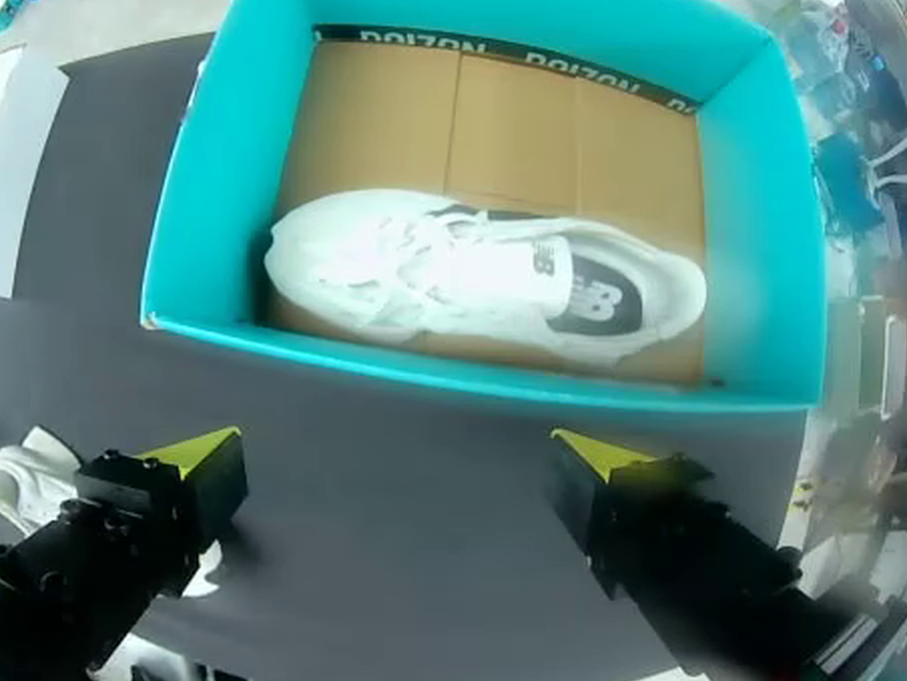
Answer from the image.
If the white sneaker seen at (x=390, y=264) is going to bump into the tongue by moving sideways, it has to move which way in the picture, left or right? Format: JSON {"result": "right"}
If the tongue stays put and the white sneaker is nudged sideways toward it, is the white sneaker nudged left or right? Format: JSON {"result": "right"}
Lit by the same flash from equal distance, which of the white sneaker or the tongue would block less of the light? Format: JSON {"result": "the tongue"}
If your backpack had only a little room left, which would be easier to squeeze in: the white sneaker or the tongue? Format: JSON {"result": "the tongue"}
